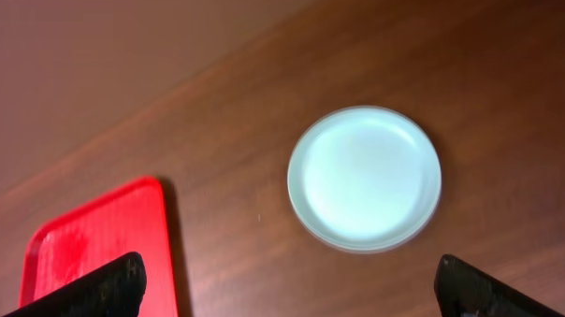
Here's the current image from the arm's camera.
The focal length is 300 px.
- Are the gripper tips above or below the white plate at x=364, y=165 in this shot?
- below
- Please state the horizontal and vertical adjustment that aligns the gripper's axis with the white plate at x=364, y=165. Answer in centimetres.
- 9.5 cm to the right; 10.4 cm down
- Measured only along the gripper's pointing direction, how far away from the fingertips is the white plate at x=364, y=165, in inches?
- around 11.2 in
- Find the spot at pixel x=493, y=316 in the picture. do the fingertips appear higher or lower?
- higher
